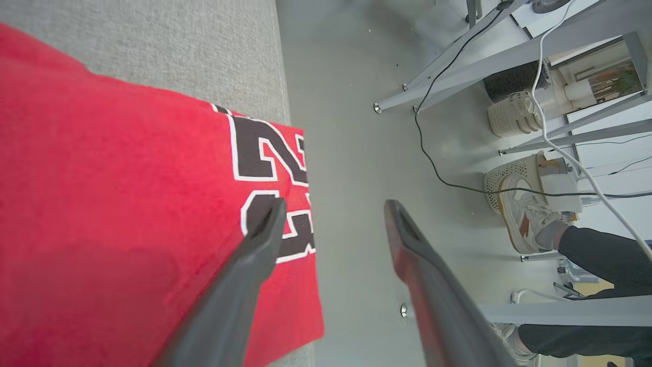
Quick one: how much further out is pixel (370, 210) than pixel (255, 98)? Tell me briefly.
The depth of pixel (370, 210) exceeds that of pixel (255, 98) by 0.576 m.

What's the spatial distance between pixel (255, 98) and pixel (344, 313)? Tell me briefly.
The segment joining pixel (255, 98) and pixel (344, 313) has a length of 0.602 m.

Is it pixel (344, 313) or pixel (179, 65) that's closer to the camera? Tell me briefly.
In the depth comparison of pixel (344, 313) and pixel (179, 65), the closer one is pixel (179, 65).

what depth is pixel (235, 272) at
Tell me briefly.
The z-distance from the camera to pixel (235, 272) is 0.074 m.

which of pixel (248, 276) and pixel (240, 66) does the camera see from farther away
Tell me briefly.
As for pixel (248, 276) and pixel (240, 66), the farther away is pixel (240, 66).

